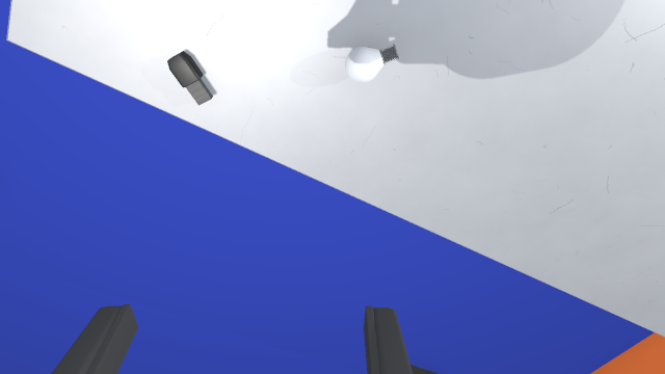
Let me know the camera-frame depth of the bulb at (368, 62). 0.30 m
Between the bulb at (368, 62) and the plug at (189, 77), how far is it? 0.14 m
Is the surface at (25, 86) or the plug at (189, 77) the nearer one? the plug at (189, 77)
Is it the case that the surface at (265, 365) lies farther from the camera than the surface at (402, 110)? yes
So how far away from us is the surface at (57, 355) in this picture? 1.92 m
